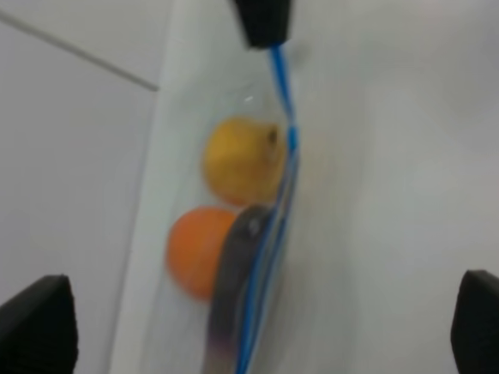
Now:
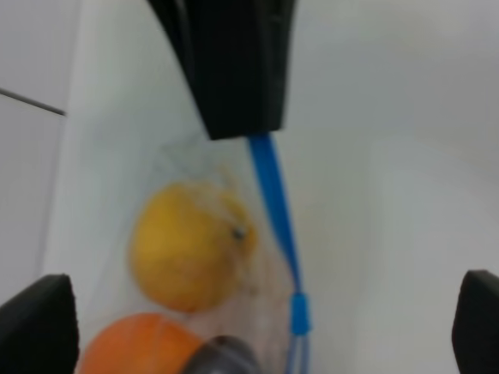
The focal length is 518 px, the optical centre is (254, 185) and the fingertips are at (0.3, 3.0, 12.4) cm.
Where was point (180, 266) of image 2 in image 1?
[234, 165]
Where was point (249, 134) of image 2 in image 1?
[272, 45]
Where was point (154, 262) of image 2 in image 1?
[218, 163]
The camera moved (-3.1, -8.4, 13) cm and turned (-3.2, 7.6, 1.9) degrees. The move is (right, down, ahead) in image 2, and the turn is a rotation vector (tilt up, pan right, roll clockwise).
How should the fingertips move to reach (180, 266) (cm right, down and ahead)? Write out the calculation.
Same point in image 1: (234, 165)
Lens distortion: small
Corrected for the turn = (234, 165) rotated by (3.2, -7.6, -1.9) degrees = (163, 137)
Disparity in y = 137 - 266 = -129 px
Pixels from centre = 137 - 185 = -48 px
Depth = (focal length * move down - pixels from centre * move ahead) / disparity = (518 * (-8.4) - (-48) * 13) / (-129) = (-4351.2 - (-624)) / (-129) = -3727.2 / (-129) = 28.9 cm
Right of the camera = (x - centre x) * depth / focal length = (180 - 254) * 28.9 / 518 = -4.1 cm
Down from the camera = (y - centre y) * depth / focal length = (266 - 185) * 28.9 / 518 = 4.5 cm
Offset = (right, down, depth) - fingertips = (-4.1, 4.5, 28.9) - (0.3, 3.0, 12.4) = (-4.4, 1.5, 16.5) cm
Would the fingertips close on that exact spot? no
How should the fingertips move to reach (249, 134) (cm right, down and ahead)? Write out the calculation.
Same point in image 1: (272, 45)
Lens distortion: small
Corrected for the turn = (272, 45) rotated by (3.2, -7.6, -1.9) degrees = (198, 13)
Disparity in y = 13 - 134 = -121 px
Pixels from centre = 13 - 185 = -172 px
Depth = (focal length * move down - pixels from centre * move ahead) / disparity = (518 * (-8.4) - (-172) * 13) / (-121) = (-4351.2 - (-2236)) / (-121) = -2115.2 / (-121) = 17.5 cm
Right of the camera = (x - centre x) * depth / focal length = (249 - 254) * 17.5 / 518 = -0.2 cm
Down from the camera = (y - centre y) * depth / focal length = (134 - 185) * 17.5 / 518 = -1.7 cm
Offset = (right, down, depth) - fingertips = (-0.2, -1.7, 17.5) - (0.3, 3.0, 12.4) = (-0.5, -4.7, 5.1) cm
Would the fingertips close on that exact spot? no
